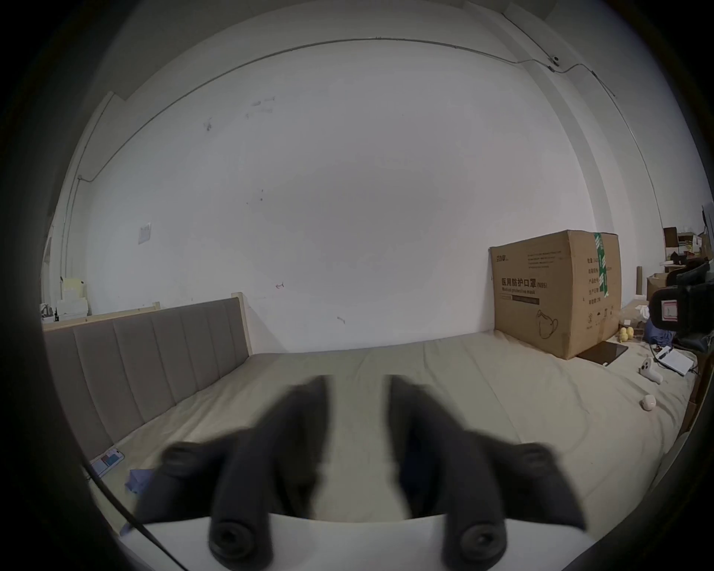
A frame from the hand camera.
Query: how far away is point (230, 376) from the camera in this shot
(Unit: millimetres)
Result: The camera is separated from point (230, 376) by 808 millimetres.
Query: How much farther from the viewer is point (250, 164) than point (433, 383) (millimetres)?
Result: Taking point (433, 383) as the reference, point (250, 164) is farther away by 499 millimetres.
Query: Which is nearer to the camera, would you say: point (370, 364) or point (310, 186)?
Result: Looking at point (370, 364) and point (310, 186), what sits nearer the lens is point (370, 364).
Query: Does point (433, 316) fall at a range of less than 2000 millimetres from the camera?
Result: Yes
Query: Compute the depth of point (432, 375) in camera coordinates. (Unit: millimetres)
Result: Looking through the camera, point (432, 375) is about 695 millimetres away.
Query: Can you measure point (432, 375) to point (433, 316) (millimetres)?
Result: The straight-line distance between point (432, 375) and point (433, 316) is 491 millimetres.
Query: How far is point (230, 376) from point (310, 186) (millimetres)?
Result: The direct distance between point (230, 376) and point (310, 186) works out to 1105 millimetres.
